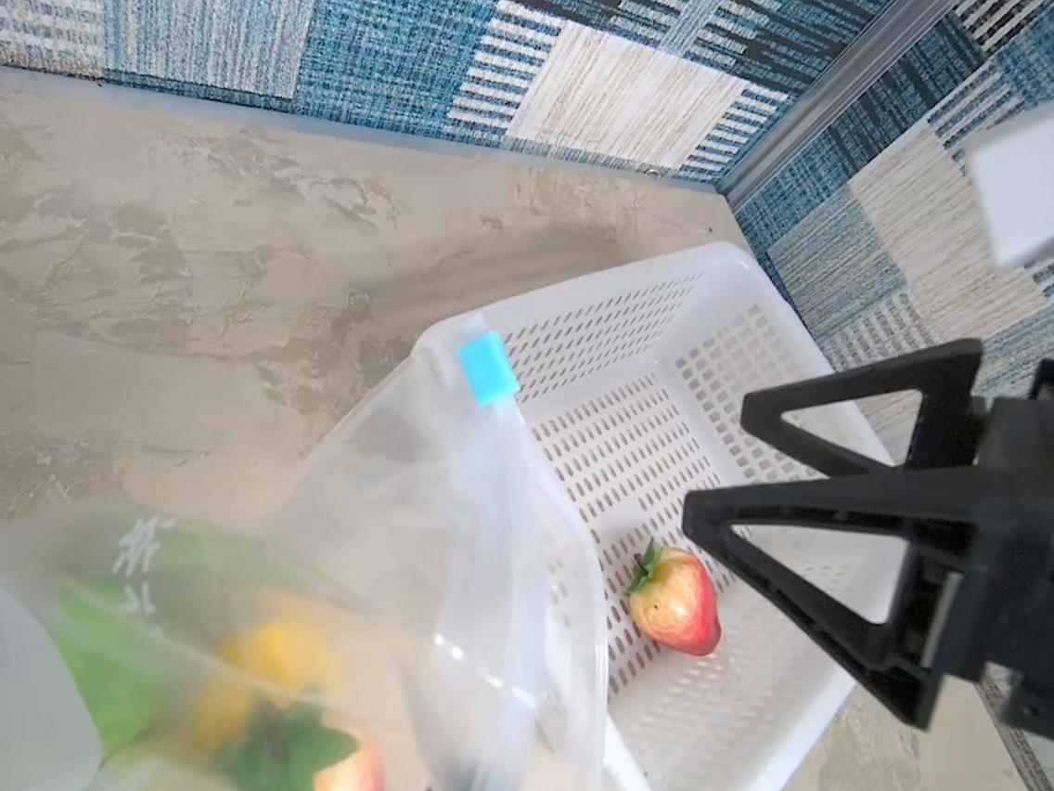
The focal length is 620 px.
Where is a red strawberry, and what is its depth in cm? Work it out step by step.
Position in the image: (668, 592)
Opposite edges: (631, 584), (718, 612)
Apparent size = sqrt((718 - 631)**2 + (612 - 584)**2) = 91 px
Actual size ~ 5.7 cm
Distance = focal length * actual size / apparent size = 620 * 5.7 / 91 = 38.8 cm
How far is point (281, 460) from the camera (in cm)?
36.3
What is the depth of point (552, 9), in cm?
51.2
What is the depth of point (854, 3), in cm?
60.9
